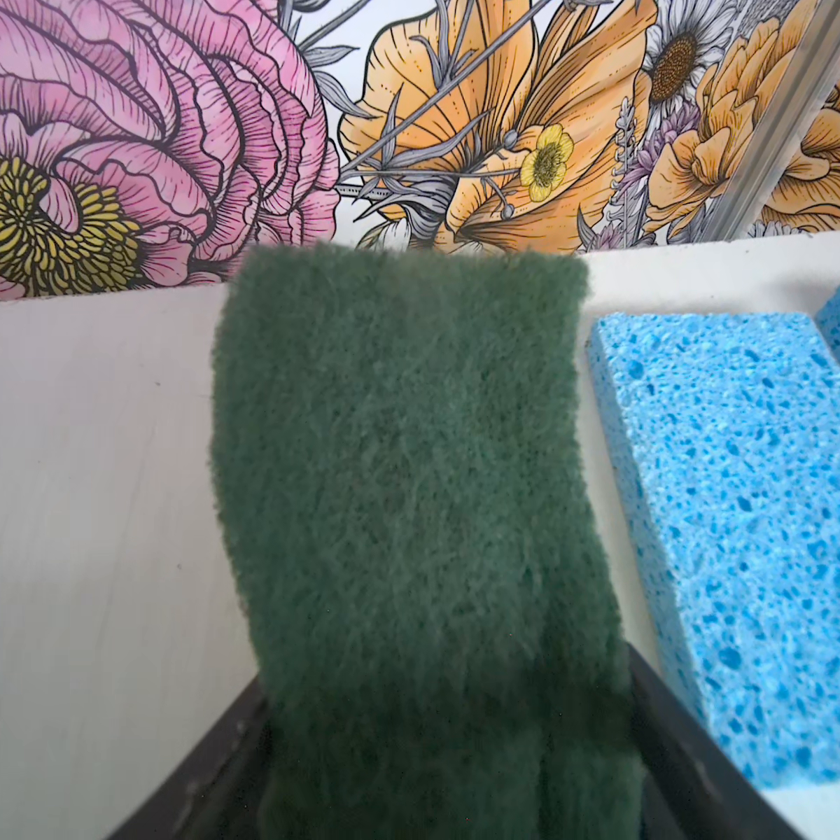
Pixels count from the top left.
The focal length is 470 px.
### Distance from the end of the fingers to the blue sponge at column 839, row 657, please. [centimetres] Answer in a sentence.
From the end effector fingertips to the blue sponge at column 839, row 657 it is 8.5 centimetres.

